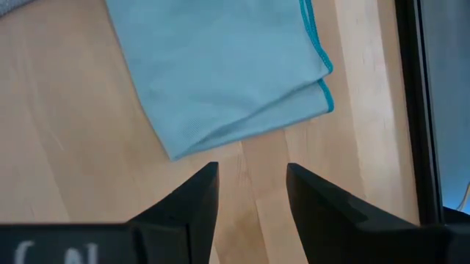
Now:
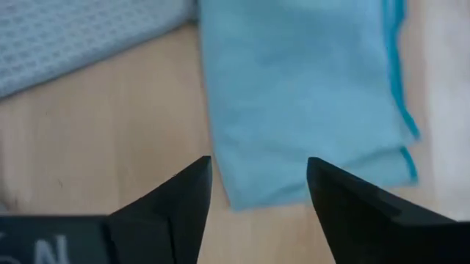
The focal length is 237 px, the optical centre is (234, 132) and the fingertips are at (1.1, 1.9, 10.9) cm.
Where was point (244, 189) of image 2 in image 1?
[178, 139]
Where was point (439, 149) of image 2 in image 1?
[350, 77]
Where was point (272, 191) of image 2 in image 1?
[205, 136]
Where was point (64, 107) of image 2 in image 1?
out of view
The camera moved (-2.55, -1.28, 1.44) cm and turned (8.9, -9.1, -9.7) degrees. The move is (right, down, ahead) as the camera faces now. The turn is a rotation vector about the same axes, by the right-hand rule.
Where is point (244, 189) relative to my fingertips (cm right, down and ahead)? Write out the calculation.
Match in image 1: (178, 139)
Lens distortion: small
Without the rotation = (178, 139) rotated by (-8.9, 9.1, 9.7) degrees = (213, 169)
Disparity in x = 213 - 244 = -31 px
Pixels from centre = 213 - 234 = -21 px
Depth = (focal length × move right - pixels from centre × move ahead) / disparity = (237 × (-2.55) - (-21) × 1.44) / (-31) = (-604.35 - (-30.24)) / (-31) = -574.11 / (-31) = 18.5 cm
Right of the camera = (x - centre x) × depth / focal length = (244 - 234) × 18.5 / 237 = 0.8 cm
Down from the camera = (y - centre y) × depth / focal length = (189 - 132) × 18.5 / 237 = 4.4 cm
Offset = (right, down, depth) - fingertips = (0.8, 4.4, 18.5) - (1.1, 1.9, 10.9) = (-0.3, 2.5, 7.6) cm
Is that point where the fingertips would close? no
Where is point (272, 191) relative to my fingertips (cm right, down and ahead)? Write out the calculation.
Match in image 1: (205, 136)
Lens distortion: small
Without the rotation = (205, 136) rotated by (-8.9, 9.1, 9.7) degrees = (239, 171)
Disparity in x = 239 - 272 = -33 px
Pixels from centre = 239 - 234 = 5 px
Depth = (focal length × move right - pixels from centre × move ahead) / disparity = (237 × (-2.55) - 5 × 1.44) / (-33) = (-604.35 - 7.2) / (-33) = -611.55 / (-33) = 18.5 cm
Right of the camera = (x - centre x) × depth / focal length = (272 - 234) × 18.5 / 237 = 3.0 cm
Down from the camera = (y - centre y) × depth / focal length = (191 - 132) × 18.5 / 237 = 4.6 cm
Offset = (right, down, depth) - fingertips = (3.0, 4.6, 18.5) - (1.1, 1.9, 10.9) = (1.9, 2.7, 7.6) cm
Is that point where the fingertips would close? no
